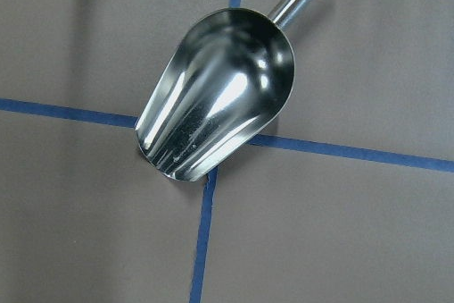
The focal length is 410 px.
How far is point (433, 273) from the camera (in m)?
0.39
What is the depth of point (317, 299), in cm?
38.1
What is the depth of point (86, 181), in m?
0.37
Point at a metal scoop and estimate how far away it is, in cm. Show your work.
Pixel: (226, 81)
Edges: (171, 177), (265, 17)
Size in pixels = √((265 − 171)² + (177 − 17)²) = 186 px
Real size ≈ 14.9 cm
Depth = focal length × real size ÷ size in pixels = 410 × 14.9 ÷ 186 = 32.8 cm
